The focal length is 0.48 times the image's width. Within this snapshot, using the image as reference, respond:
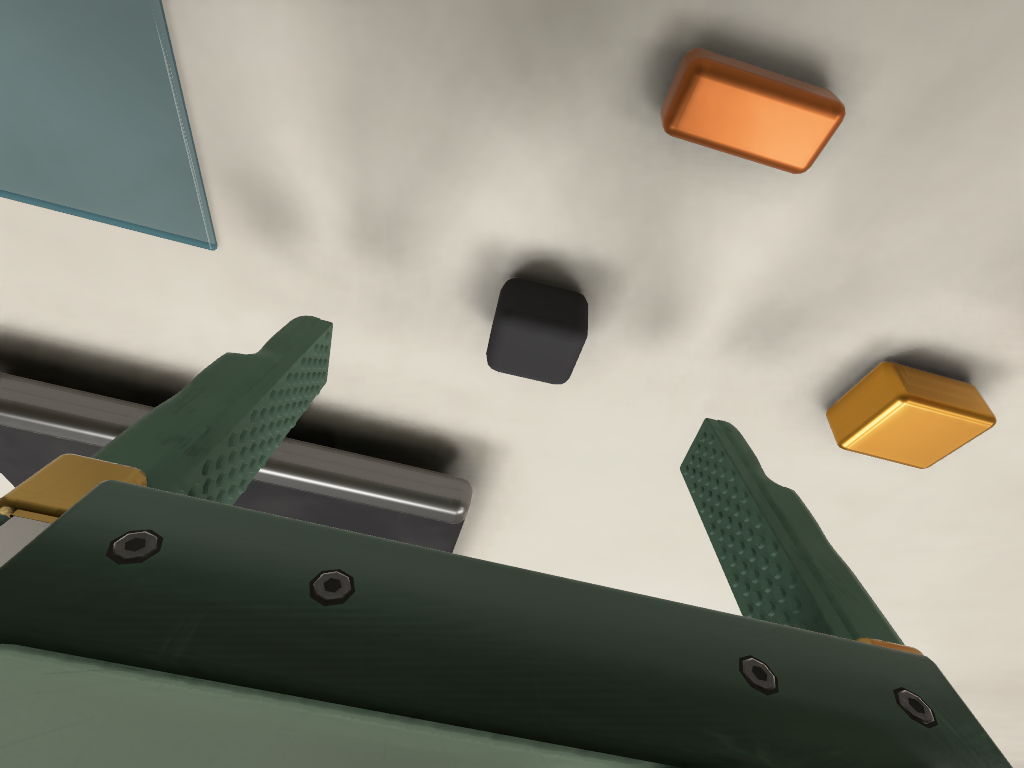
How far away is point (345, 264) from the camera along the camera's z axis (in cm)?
16.4

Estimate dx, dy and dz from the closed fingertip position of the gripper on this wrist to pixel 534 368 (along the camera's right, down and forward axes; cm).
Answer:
(0.5, -0.9, 0.5)

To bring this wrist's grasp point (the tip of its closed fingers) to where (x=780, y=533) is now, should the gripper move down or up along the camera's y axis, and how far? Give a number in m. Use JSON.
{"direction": "down", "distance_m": 0.028}

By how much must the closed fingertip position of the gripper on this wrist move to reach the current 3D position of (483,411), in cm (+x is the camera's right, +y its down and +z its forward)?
(-1.3, 0.7, 5.8)

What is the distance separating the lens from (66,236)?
0.168 metres

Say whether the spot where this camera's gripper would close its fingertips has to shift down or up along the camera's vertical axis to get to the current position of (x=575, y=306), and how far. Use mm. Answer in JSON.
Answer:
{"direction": "up", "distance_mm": 28}

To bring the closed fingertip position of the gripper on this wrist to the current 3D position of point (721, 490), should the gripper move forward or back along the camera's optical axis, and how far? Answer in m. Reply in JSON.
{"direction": "back", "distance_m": 0.019}

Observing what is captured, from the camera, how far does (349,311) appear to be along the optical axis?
0.178 metres

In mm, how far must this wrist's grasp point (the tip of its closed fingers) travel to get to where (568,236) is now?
49

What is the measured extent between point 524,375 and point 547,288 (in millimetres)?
28

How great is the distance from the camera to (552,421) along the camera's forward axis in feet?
0.689

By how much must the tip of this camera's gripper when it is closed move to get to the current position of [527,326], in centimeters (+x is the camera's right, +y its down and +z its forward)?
(0.3, -2.1, -0.6)

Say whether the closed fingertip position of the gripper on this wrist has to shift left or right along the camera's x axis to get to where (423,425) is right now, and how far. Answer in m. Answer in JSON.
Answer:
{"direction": "left", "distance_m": 0.040}

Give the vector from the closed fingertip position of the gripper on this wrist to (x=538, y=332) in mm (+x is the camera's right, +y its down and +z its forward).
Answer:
(6, -19, -6)

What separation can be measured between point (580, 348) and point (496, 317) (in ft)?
0.086

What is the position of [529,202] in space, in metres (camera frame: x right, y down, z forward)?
(0.005, -0.050, 0.141)

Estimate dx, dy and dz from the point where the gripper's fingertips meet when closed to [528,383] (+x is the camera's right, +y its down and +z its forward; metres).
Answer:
(0.005, -0.005, 0.042)

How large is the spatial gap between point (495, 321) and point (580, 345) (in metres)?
0.026

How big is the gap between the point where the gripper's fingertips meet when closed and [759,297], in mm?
80

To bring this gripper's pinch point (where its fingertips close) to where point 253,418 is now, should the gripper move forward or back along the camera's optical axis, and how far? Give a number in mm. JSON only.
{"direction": "back", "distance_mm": 51}
